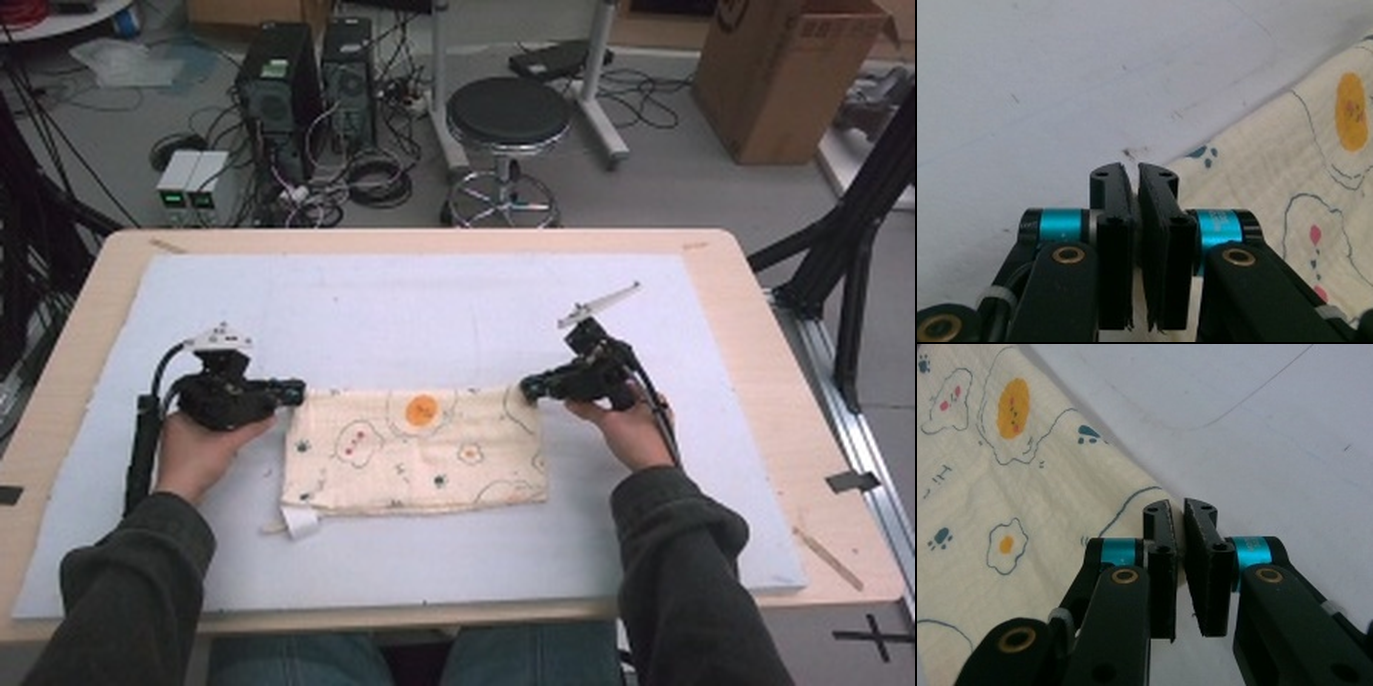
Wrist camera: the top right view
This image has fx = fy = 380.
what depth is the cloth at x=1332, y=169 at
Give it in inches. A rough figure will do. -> That's 8 inches.
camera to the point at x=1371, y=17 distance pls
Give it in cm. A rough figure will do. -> Close to 35 centimeters.
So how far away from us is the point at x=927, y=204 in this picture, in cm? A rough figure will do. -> Maybe 13 centimeters.
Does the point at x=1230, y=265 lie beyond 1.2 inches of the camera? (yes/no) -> yes
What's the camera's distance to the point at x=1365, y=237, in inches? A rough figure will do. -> Roughly 8 inches.
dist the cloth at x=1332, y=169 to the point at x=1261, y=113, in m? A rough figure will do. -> My estimate is 0.05 meters.
